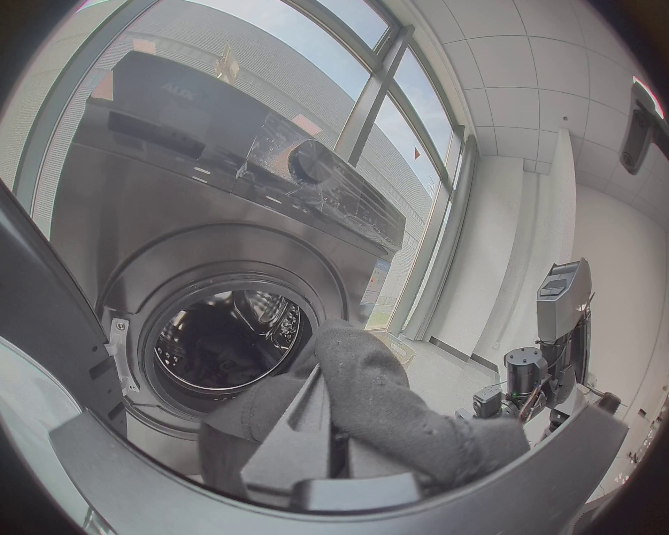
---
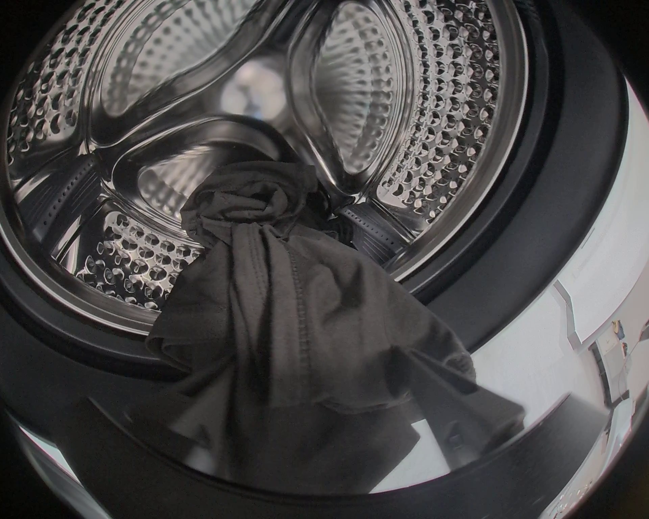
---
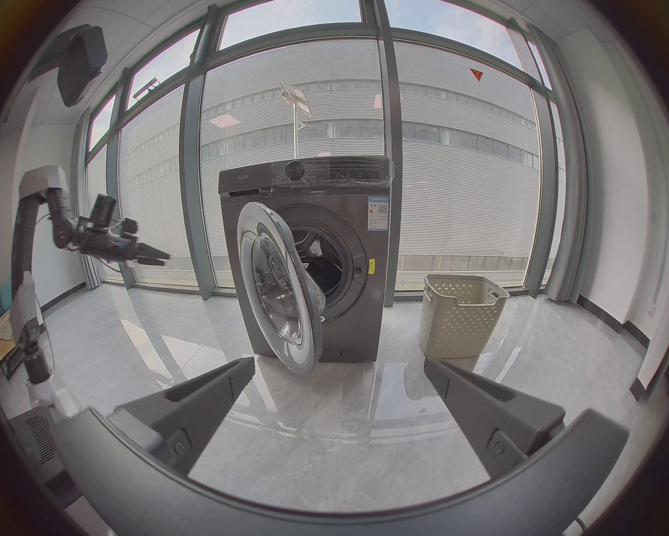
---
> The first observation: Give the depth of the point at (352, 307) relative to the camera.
~0.38 m.
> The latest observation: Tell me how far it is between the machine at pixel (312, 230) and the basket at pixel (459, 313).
~0.67 m.
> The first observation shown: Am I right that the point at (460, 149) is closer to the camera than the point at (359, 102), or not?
Nope.
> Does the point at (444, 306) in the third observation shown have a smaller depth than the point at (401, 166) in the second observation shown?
Nope.
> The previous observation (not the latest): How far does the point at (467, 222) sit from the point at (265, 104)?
~0.24 m.
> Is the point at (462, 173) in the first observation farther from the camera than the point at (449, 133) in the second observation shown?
Yep.
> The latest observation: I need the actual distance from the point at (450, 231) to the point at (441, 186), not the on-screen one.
~0.32 m.
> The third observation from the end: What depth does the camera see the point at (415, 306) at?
~2.04 m.
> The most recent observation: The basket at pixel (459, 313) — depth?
~0.65 m.
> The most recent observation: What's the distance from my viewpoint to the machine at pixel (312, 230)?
~0.58 m.
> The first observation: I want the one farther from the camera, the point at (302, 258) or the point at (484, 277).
The point at (484, 277).
